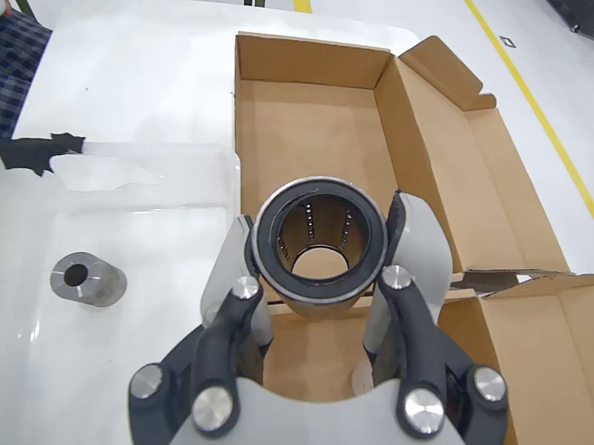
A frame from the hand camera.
Not the length, the width: how wide is the small metal bushing seen at column 79, row 278? 3.8 centimetres.
Give me the range from the camera to the small metal bushing seen at column 79, row 278. 22.3 centimetres.
